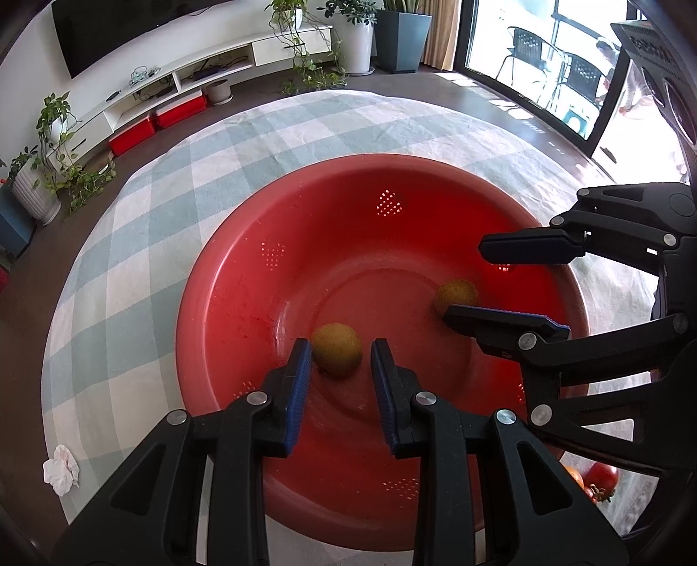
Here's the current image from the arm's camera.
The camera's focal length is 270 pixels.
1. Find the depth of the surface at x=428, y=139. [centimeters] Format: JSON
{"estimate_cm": 26.1}
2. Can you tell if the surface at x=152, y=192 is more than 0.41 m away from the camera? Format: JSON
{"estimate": false}
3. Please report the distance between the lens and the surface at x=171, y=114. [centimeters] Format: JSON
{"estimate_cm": 126.4}
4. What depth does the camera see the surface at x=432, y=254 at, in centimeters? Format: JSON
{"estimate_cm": 17.0}
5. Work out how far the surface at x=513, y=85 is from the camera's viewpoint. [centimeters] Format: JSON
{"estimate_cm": 149.7}
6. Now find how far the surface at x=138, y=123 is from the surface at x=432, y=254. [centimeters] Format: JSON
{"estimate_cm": 196.5}
